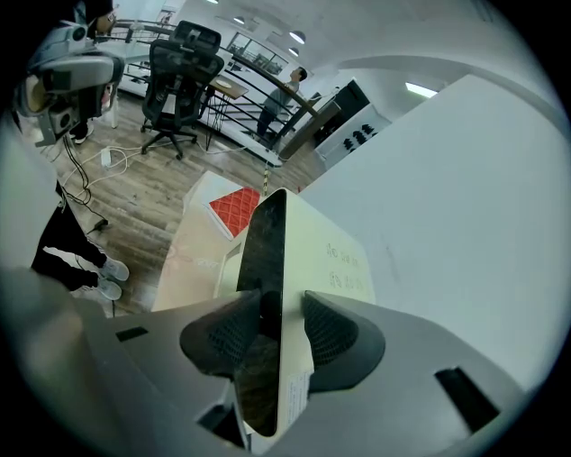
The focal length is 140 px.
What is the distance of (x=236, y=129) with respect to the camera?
175.4cm

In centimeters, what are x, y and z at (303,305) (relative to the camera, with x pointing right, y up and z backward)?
(1.7, -7.1, -11.7)

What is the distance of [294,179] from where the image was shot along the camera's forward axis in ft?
7.85

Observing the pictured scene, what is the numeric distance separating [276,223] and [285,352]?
0.12 m

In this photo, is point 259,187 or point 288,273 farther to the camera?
point 259,187

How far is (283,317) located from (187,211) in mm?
374

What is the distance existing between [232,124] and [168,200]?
5.319 ft

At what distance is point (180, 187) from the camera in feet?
3.36

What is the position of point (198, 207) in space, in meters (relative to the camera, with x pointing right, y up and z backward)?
(-0.253, 0.060, -0.354)

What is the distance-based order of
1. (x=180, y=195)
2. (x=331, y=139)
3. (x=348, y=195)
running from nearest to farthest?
(x=348, y=195)
(x=180, y=195)
(x=331, y=139)

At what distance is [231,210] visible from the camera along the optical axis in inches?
15.46

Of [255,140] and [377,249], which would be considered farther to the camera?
[255,140]

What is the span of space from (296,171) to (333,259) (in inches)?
106.87

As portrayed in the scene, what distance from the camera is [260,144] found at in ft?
6.45

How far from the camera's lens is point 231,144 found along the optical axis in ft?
5.43

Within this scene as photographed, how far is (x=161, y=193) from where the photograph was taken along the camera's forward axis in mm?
896

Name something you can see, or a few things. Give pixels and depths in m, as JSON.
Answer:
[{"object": "door", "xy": [264, 251], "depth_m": 0.138}]

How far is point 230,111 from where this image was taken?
1901 mm
